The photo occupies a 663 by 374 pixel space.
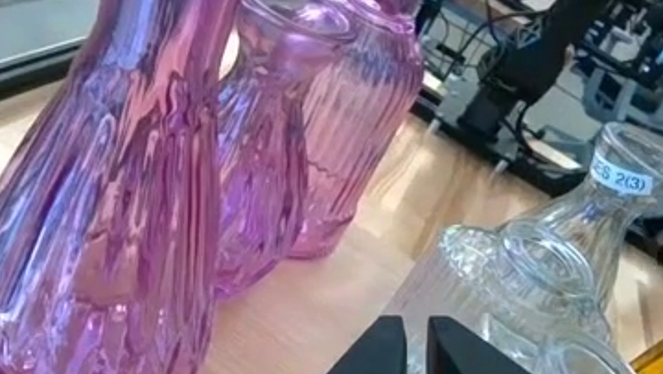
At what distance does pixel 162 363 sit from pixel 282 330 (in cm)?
8.1

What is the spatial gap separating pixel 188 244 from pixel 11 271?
0.126 ft

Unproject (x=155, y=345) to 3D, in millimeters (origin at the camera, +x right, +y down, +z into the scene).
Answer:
(-43, 39, 147)

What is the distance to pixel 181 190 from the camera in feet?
0.439

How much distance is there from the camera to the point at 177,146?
128 mm

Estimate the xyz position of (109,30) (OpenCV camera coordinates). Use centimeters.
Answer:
(-4.1, -2.9, 11.6)

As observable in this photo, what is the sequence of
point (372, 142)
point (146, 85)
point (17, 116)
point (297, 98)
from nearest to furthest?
point (146, 85), point (297, 98), point (372, 142), point (17, 116)

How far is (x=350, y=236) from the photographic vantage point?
29.6 centimetres

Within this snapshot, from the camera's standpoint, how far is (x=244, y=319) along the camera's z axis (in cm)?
22.5

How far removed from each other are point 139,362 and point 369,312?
12.7cm

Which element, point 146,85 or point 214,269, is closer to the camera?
point 146,85

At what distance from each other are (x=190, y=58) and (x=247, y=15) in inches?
2.50

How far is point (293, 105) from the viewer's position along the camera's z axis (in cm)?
19.8

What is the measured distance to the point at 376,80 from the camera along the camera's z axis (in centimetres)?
22.8

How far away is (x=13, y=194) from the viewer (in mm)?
133

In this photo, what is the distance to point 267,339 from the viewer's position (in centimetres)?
22.1

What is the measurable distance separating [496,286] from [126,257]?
95 millimetres

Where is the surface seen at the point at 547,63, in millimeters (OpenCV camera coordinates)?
(272, -154, 749)

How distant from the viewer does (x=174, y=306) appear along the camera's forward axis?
14.7cm

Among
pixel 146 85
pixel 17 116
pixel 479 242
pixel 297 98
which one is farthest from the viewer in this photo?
pixel 17 116

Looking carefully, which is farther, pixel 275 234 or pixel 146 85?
pixel 275 234

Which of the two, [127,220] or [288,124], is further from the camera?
[288,124]

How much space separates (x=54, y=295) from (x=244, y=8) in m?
0.094
